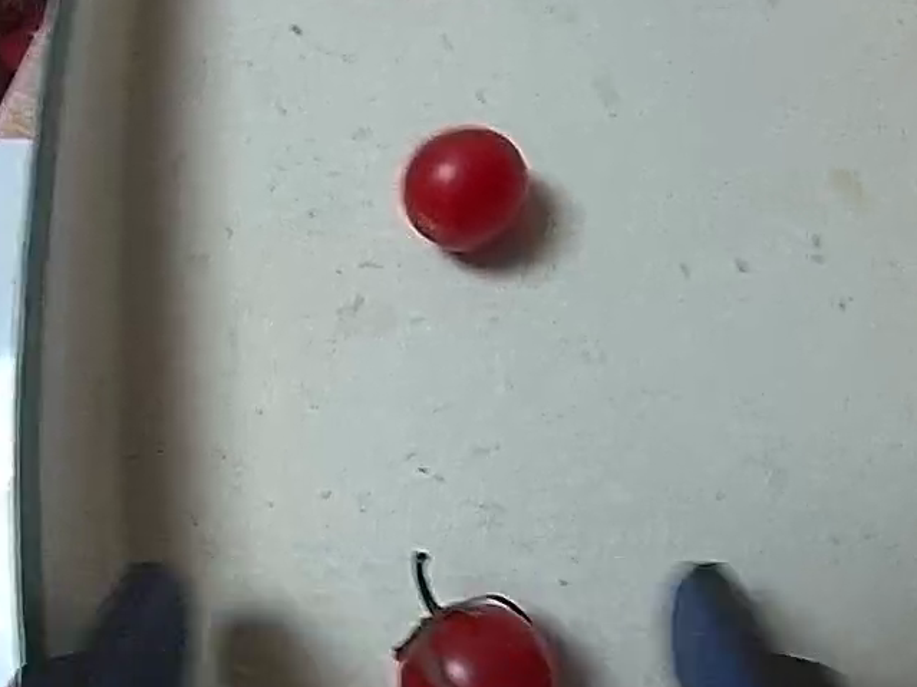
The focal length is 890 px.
(1) Using the red cherry tomato @ x=461, y=185 as the anchor, say whether the white tray @ x=795, y=165 is right or left of it in the image.
Solution: Right.
(2) With the gripper fingers opening to 0.05 m, is the red cherry tomato @ x=461, y=185 narrow enough to fit between them? (yes/no)
Solution: Yes.
